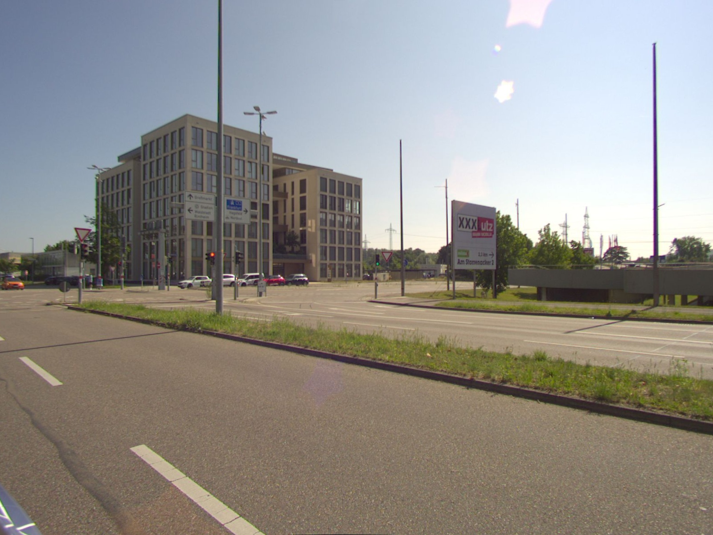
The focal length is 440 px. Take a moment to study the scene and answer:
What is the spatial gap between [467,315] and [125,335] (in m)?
13.7

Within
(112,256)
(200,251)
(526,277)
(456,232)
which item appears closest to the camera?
(456,232)

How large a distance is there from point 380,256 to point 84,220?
52.4 meters

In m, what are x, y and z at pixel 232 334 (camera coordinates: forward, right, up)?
(9.84, -2.76, -1.45)

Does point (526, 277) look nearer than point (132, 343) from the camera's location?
No

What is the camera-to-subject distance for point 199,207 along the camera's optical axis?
90.9 feet

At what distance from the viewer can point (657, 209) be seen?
19955mm

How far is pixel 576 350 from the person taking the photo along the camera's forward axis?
349 inches

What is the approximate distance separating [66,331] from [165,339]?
12.9 ft

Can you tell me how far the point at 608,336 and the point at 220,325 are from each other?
31.9ft

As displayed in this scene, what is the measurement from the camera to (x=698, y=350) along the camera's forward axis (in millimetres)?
9020

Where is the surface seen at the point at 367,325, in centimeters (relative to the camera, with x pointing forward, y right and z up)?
(1401, 35, -178)

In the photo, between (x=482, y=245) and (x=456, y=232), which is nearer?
(x=456, y=232)

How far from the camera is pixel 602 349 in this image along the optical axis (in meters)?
9.13

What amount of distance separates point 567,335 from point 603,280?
20.8 m

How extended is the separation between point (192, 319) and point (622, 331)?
11859 millimetres

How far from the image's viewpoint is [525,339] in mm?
10573

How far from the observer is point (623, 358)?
7.94 m

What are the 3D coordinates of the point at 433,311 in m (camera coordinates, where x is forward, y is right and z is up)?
(21.76, 3.73, -2.10)

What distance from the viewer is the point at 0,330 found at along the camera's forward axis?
12633 mm

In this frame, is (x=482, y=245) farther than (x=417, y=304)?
Yes

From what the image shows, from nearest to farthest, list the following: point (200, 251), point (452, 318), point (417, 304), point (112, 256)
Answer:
point (452, 318)
point (417, 304)
point (112, 256)
point (200, 251)

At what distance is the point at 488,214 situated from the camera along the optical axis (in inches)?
1209
